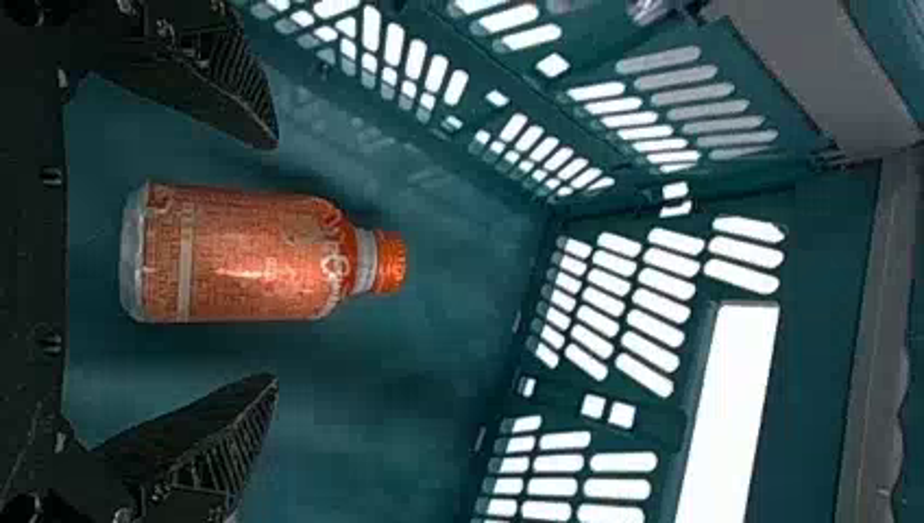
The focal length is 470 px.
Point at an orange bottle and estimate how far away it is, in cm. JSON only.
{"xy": [238, 256], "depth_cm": 21.0}
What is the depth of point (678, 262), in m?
0.275
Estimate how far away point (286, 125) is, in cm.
29.1
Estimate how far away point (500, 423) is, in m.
0.347
